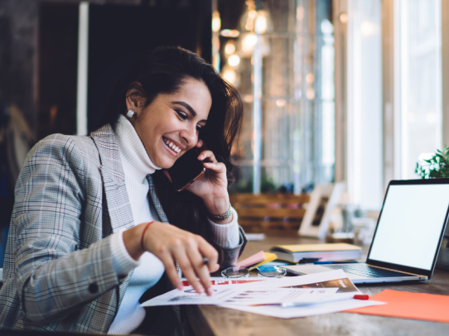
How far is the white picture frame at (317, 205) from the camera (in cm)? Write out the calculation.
Edges: (330, 183), (310, 236)
Actual span ≈ 29.6 cm
Apparent span = √((330 − 310)² + (236 − 183)²) = 57 px
Focal length ≈ 450 px
Distance = focal length × actual span ÷ apparent span = 450 × 29.6 ÷ 57 = 233.7 cm
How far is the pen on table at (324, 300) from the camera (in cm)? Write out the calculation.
Edges: (281, 303), (368, 295)
Actual span ≈ 14.5 cm
Apparent span = √((368 − 281)² + (303 − 295)²) = 87 px
Distance = focal length × actual span ÷ apparent span = 450 × 14.5 ÷ 87 = 75.0 cm
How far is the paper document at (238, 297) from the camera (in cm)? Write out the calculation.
Edges: (154, 297), (330, 295)
Actual span ≈ 31.4 cm
Apparent span = √((330 − 154)² + (297 − 295)²) = 176 px
Distance = focal length × actual span ÷ apparent span = 450 × 31.4 ÷ 176 = 80.3 cm
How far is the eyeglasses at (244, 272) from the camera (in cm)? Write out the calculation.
Edges: (221, 271), (286, 271)
Actual span ≈ 15.6 cm
Apparent span = 286 − 221 = 65 px
Distance = focal length × actual span ÷ apparent span = 450 × 15.6 ÷ 65 = 108.0 cm
